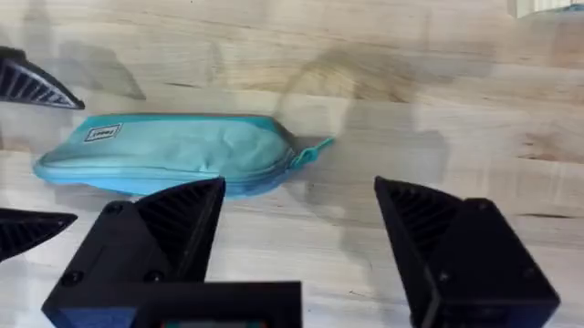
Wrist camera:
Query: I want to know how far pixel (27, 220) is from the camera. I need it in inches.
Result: 10.8
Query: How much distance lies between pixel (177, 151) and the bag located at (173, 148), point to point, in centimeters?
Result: 0.5
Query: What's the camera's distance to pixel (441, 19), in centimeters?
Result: 32.3
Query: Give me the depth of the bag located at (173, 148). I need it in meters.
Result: 0.292
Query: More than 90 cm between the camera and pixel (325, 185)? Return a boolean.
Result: false
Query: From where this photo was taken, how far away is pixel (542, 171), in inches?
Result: 13.4
